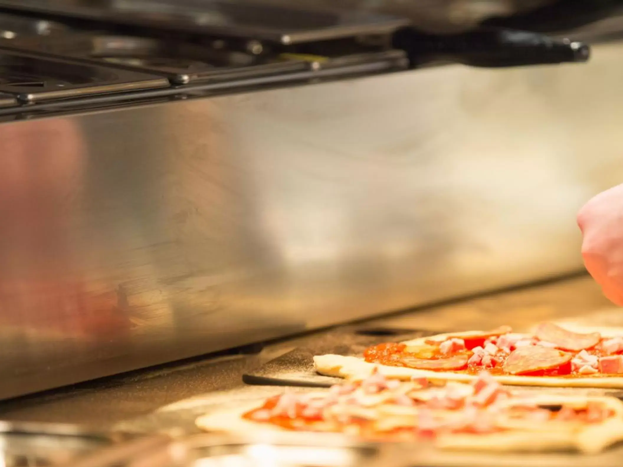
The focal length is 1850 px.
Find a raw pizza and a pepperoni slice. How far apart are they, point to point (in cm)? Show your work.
Raw pizza: at (568, 358), depth ≈ 124.9 cm
Pepperoni slice: at (566, 337), depth ≈ 130.7 cm
Offset in the image plane ≈ 1.3 cm
Depth offset = 130.7 - 124.9 = 5.8 cm
Straight-line distance = √(offset in the image plane² + depth offset²) = √(1.3² + 5.8²) = 5.9 cm
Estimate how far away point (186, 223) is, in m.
1.311
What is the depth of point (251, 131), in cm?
135.8
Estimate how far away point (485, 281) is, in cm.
155.8
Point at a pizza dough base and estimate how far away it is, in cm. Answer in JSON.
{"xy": [596, 381], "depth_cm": 120.3}
